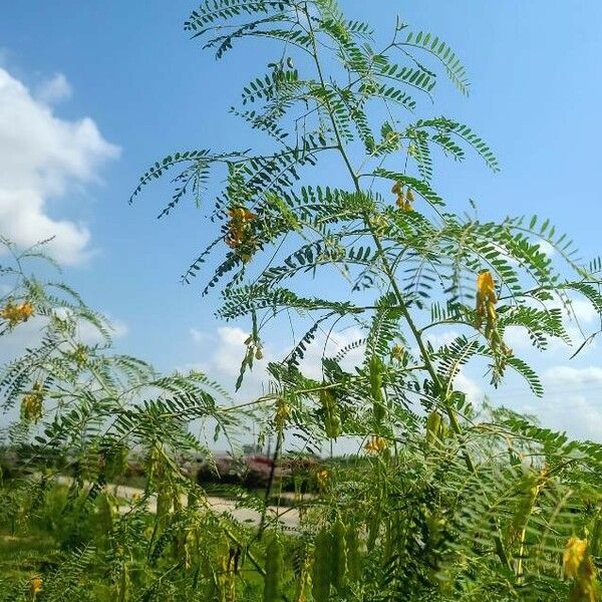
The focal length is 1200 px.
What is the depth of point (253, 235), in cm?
131.7
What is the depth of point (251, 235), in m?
1.318
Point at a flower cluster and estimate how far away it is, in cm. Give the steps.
Pixel: (489, 310)
Opposite edges: (481, 272), (505, 354)
Size in the image = √((505 − 481)² + (354 − 272)²) = 85 px
True size ≈ 6.8 cm
Distance = focal length × true size / size in the image = 1200 × 6.8 / 85 = 96.0 cm
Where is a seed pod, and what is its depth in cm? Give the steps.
Pixel: (339, 556)
Opposite edges: (339, 519), (339, 591)
Size in the image = 591 − 519 = 72 px
True size ≈ 6.3 cm
Distance = focal length × true size / size in the image = 1200 × 6.3 / 72 = 105.0 cm
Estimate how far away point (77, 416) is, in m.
1.160
